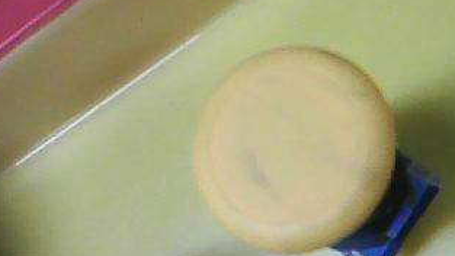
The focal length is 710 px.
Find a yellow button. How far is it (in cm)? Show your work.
Pixel: (297, 136)
Opposite edges: (295, 48), (295, 250)
Span in pixels = 250 − 48 = 202 px
Real span ≈ 3.7 cm
Distance = focal length × real span / span in pixels = 710 × 3.7 / 202 = 13.0 cm
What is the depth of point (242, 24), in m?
0.216
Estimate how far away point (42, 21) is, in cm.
19.6
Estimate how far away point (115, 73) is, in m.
0.220
